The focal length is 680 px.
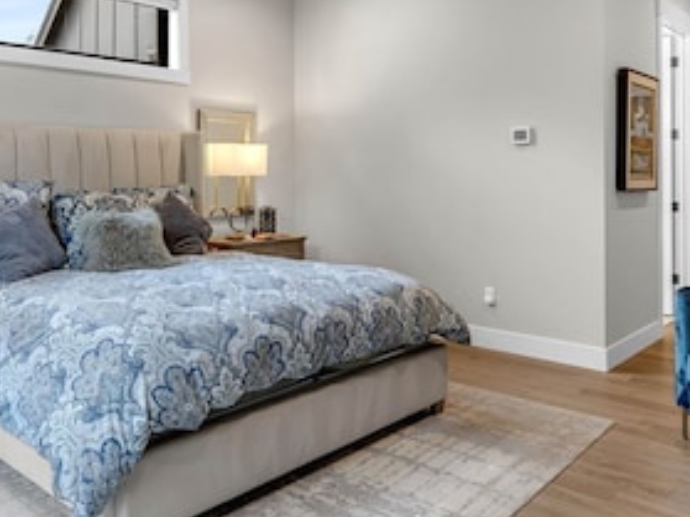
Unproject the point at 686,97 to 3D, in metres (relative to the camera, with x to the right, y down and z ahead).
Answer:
(2.84, -1.39, 6.01)

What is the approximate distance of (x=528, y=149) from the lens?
15.6 feet

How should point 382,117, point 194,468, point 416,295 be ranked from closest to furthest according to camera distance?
point 194,468, point 416,295, point 382,117

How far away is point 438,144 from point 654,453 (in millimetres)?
2589

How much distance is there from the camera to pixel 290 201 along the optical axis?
240 inches

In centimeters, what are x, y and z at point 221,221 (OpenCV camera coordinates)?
(-102, -32, 546)

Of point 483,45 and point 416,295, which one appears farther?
point 483,45

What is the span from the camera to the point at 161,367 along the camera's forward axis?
7.19ft

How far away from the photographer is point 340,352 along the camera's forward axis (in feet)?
9.56

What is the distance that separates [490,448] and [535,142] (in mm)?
2234

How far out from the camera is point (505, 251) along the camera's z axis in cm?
492

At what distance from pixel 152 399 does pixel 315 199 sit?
3.98 meters

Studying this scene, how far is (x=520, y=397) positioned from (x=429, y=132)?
6.88ft

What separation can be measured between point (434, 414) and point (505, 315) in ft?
4.89

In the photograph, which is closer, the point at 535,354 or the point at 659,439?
the point at 659,439

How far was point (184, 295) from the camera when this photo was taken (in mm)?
2698

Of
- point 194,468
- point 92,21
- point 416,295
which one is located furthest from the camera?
point 92,21

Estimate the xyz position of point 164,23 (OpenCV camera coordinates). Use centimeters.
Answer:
(-140, -181, 496)

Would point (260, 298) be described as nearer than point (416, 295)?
Yes

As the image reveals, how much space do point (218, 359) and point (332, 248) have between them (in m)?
3.59

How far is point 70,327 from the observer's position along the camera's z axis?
2.39 m

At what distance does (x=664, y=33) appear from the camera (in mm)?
5503

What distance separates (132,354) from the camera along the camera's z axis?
7.13 feet
